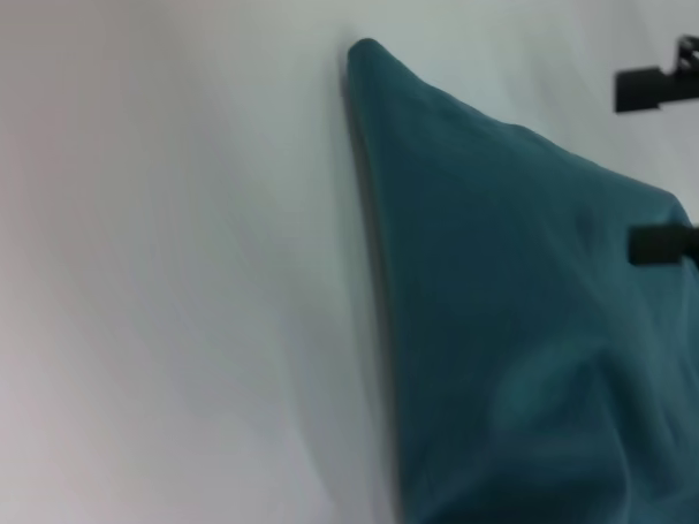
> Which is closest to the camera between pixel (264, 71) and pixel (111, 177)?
pixel (111, 177)
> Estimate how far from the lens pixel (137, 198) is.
21.8 centimeters
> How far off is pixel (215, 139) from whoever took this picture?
24.2 centimeters
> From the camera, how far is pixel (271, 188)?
25.3 centimeters
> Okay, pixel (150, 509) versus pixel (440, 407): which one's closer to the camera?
pixel (150, 509)
